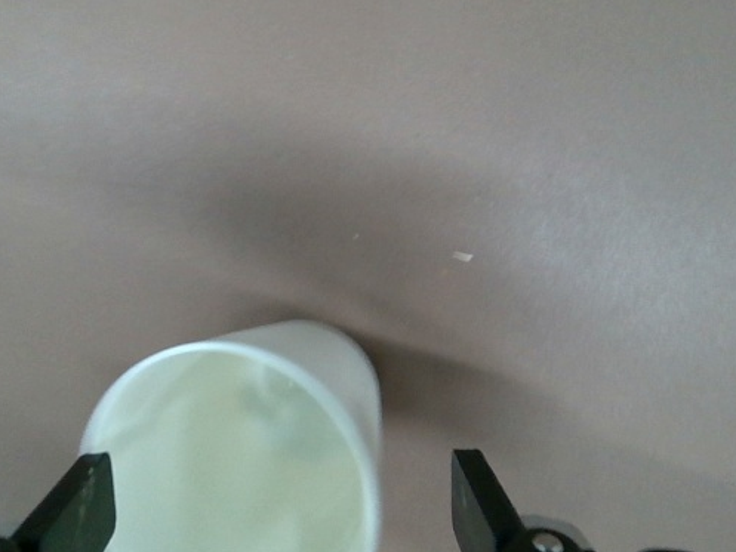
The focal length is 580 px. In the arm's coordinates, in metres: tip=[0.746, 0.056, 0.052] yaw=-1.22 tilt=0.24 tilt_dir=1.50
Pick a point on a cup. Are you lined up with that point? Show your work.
Cup: at (239, 437)
Where the gripper would land: (320, 408)
Gap right in the picture ~ -0.027 m
Gap up in the picture ~ -0.008 m
Picture right, in the arm's axes = (cos(yaw), sin(yaw)) = (cos(-1.22), sin(-1.22)) = (0.344, -0.939)
Picture up, in the arm's axes = (-sin(yaw), cos(yaw)) = (0.939, 0.344)
Move = gap right * picture right + gap up * picture up = -0.027 * (0.344, -0.939) + (-0.008) * (0.939, 0.344) = (-0.017, 0.023) m
Goal = tip + move = (0.746, 0.056) + (-0.017, 0.023) = (0.729, 0.079) m
Distance to move = sqrt((-0.017)**2 + 0.023**2) = 0.029 m
Lined up (within 0.02 m)? 0.029 >= 0.02, so no
